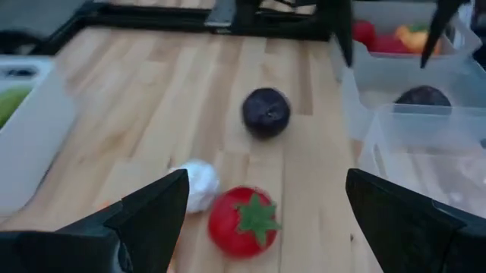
<question>Suppose the red toy tomato located at (244,227) is centered in the frame; which way should the camera turn to center the orange pepper located at (412,34) instead, left or right?</question>
<answer>Right</answer>
<question>To shove the orange pepper located at (412,34) toward the middle of the image, which side of it do you press on, right or left?</question>
<answer>Right</answer>
<question>Would a stick that only spans the distance from the camera to the orange pepper located at (412,34) be long enough to touch the red toy tomato located at (244,227) from the camera?</question>
<answer>Yes</answer>
